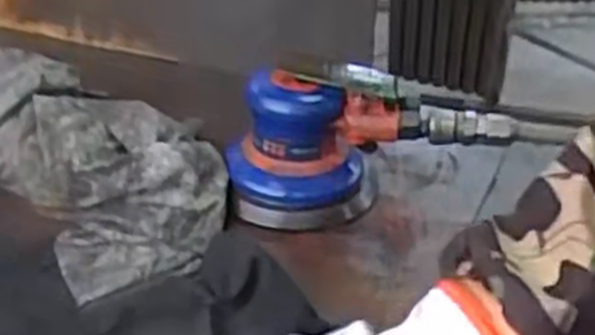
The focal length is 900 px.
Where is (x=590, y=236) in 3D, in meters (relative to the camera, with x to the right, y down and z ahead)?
(0.114, 0.027, 0.360)

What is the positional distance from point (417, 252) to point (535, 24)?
1.499 m

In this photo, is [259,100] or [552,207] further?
[259,100]

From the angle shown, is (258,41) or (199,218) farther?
(258,41)

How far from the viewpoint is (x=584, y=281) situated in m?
0.356

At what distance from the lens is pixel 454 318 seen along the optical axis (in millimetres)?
387

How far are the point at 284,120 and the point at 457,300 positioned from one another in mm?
230

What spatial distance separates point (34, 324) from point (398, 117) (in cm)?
26.3

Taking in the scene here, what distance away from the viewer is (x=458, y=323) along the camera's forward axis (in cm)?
38.4

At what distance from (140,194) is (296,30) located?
0.940ft

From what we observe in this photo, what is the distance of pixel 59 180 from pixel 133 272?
0.080m

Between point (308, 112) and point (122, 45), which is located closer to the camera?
point (308, 112)

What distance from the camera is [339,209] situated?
612 millimetres

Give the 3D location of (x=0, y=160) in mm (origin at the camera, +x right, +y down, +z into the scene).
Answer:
(-199, -5, 591)

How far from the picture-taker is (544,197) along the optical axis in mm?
388

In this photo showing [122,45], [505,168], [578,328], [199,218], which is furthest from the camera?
[122,45]

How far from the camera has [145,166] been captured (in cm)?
56.8

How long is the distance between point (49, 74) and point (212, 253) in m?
0.211

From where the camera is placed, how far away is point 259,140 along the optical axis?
1.989 feet

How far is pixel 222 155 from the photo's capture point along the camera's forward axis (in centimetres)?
62.0

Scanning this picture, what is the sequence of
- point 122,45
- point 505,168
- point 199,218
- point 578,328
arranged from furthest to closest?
point 122,45 → point 505,168 → point 199,218 → point 578,328

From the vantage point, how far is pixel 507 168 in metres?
0.659

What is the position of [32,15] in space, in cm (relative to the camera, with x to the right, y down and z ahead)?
(-26.1, -15.0, 87.5)
